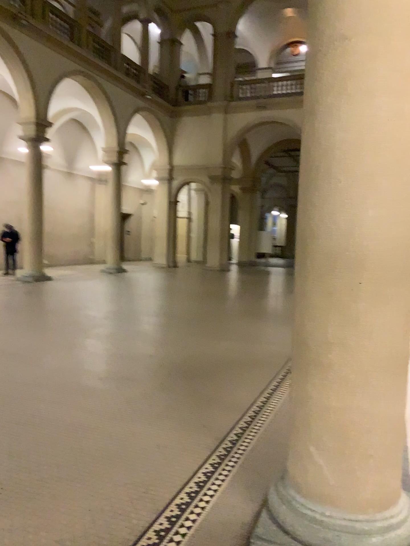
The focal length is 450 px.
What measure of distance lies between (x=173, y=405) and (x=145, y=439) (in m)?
0.67

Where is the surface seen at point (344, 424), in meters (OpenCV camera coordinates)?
(0.61, 0.69, 1.98)

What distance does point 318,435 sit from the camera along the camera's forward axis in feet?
6.67

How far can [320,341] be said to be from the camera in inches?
79.4

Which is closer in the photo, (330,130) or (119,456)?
(330,130)

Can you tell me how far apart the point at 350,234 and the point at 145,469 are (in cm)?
192

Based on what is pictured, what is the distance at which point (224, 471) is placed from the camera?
9.24 ft

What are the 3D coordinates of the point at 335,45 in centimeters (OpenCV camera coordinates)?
(56, -95, 193)

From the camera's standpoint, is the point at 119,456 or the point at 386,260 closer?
the point at 386,260

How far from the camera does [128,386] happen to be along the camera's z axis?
432 centimetres

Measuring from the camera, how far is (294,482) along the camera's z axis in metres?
2.15

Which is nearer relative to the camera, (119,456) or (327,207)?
(327,207)

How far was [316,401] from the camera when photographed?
204 centimetres

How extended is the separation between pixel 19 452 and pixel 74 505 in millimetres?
772

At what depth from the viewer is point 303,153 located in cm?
208

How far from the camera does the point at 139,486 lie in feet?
8.61

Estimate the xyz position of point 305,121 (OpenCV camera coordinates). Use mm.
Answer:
(467, -672, 2100)

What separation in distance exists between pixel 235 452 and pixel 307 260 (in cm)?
167

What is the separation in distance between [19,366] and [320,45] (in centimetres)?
417

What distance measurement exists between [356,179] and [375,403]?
966mm

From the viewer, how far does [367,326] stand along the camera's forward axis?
1943mm
